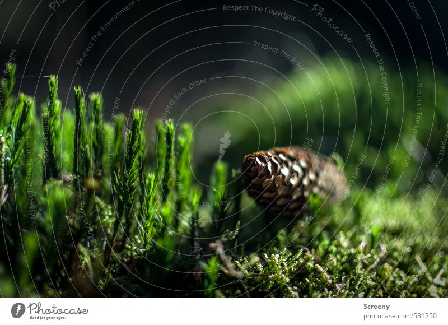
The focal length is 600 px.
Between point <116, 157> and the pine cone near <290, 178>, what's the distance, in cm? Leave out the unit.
9.3

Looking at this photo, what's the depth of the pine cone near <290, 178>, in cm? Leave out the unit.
32.0

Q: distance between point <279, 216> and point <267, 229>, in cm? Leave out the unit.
1.0

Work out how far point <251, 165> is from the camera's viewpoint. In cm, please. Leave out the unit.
29.5

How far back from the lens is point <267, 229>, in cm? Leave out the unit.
32.8

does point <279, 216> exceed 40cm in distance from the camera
No.

